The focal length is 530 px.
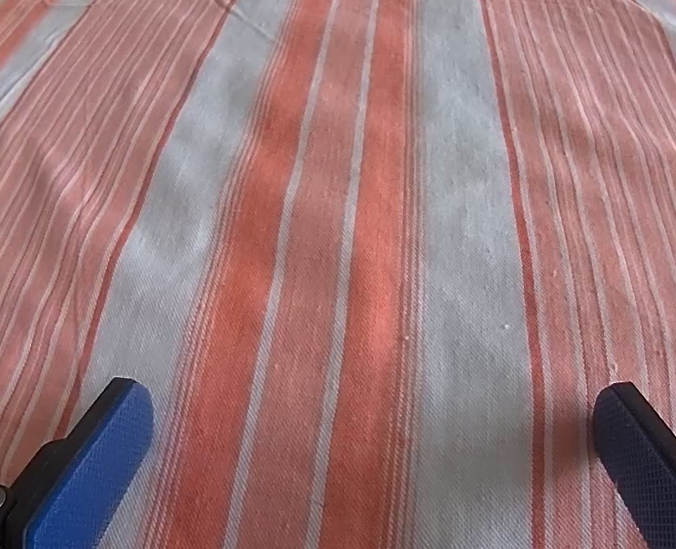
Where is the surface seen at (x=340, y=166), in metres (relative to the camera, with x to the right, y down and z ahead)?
(0.001, -0.031, 0.152)

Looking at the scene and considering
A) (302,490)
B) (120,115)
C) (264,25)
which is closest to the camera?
(302,490)

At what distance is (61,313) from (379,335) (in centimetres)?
8.4

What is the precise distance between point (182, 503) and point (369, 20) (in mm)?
180

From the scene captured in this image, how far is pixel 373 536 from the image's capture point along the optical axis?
0.324 feet

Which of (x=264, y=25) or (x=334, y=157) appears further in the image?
(x=264, y=25)

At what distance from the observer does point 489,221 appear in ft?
0.454

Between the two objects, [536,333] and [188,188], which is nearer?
[536,333]

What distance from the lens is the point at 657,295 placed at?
0.122 metres

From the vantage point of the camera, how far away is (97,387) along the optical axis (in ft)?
0.390

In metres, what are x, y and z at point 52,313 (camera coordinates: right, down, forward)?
(-0.078, 0.012, 0.130)

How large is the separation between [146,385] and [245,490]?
0.114 ft

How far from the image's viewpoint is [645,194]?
140 millimetres

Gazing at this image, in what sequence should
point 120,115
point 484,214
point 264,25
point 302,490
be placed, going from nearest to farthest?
point 302,490 < point 484,214 < point 120,115 < point 264,25

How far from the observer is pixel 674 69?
17.3 centimetres

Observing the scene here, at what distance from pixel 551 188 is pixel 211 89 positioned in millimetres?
118

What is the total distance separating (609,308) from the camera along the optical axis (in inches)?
4.79

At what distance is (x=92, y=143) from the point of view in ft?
0.542

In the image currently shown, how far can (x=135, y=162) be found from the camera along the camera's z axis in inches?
6.25

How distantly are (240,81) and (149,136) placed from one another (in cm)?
3.8

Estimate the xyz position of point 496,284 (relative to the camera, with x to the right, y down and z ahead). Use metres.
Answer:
(0.039, 0.003, 0.128)

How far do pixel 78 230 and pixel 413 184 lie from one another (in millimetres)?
99

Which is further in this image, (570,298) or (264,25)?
(264,25)
